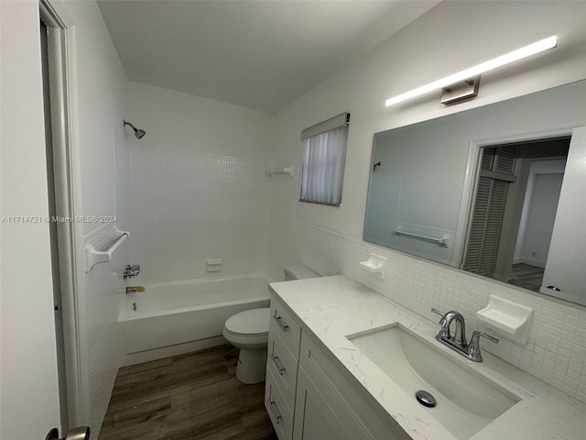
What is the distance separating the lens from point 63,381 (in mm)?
1017

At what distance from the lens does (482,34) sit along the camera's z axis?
95cm

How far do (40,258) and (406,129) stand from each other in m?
1.45

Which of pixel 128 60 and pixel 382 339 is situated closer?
pixel 382 339

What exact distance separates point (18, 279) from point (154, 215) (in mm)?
2300

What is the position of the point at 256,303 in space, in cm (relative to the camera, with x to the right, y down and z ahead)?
(-36, 82, 231)

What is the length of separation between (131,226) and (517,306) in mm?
2827

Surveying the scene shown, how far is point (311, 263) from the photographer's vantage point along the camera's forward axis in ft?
6.63

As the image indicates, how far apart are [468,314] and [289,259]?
5.37ft

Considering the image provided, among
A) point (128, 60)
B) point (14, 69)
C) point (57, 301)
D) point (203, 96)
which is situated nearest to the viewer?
point (14, 69)

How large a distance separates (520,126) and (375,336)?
989mm

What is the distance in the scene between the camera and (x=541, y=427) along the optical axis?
620 millimetres

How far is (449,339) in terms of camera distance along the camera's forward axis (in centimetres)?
95

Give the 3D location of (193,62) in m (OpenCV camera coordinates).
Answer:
(-0.75, -1.19, 1.78)

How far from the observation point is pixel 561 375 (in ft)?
2.44

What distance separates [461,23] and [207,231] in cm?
259

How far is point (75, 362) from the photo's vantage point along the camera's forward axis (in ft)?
3.29

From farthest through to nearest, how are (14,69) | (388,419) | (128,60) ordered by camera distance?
1. (128,60)
2. (388,419)
3. (14,69)

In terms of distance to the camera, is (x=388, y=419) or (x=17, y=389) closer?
(x=17, y=389)

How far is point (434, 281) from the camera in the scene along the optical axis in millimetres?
1103

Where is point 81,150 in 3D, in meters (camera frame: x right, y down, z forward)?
(-0.93, -0.30, 1.03)

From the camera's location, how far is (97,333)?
1.26 metres
